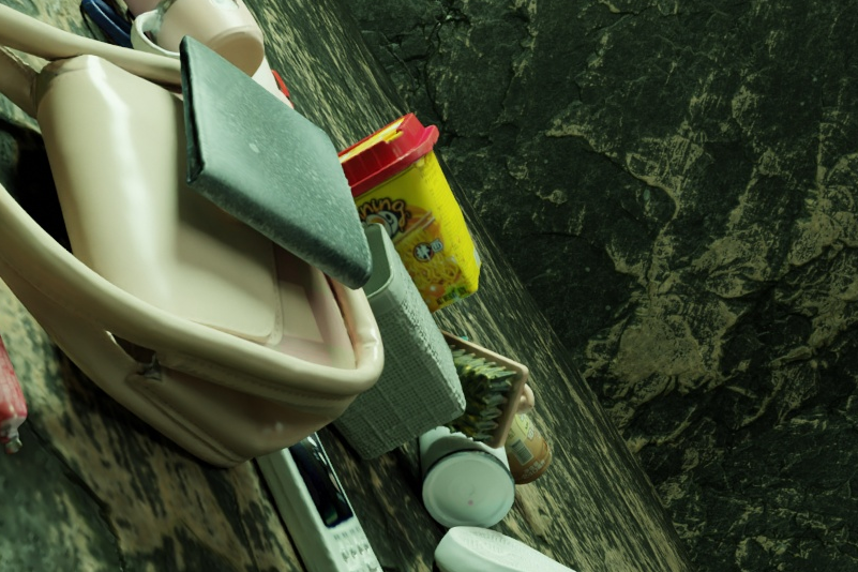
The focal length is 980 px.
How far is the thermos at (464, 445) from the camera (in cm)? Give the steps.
Edge pixels: (466, 340), (447, 529)
Physical span parallel to the image plane ≈ 15.5 cm
Span in pixels = √((466 - 447)² + (529 - 340)²) = 190 px
Depth = focal length · physical span / span in pixels = 980 · 15.5 / 190 = 79.9 cm
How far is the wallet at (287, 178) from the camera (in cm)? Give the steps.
Edge pixels: (185, 37), (363, 286)
Physical span parallel to the image plane ≈ 14.1 cm
Span in pixels = √((363 - 185)² + (286 - 37)²) = 306 px
Depth = focal length · physical span / span in pixels = 980 · 14.1 / 306 = 45.2 cm
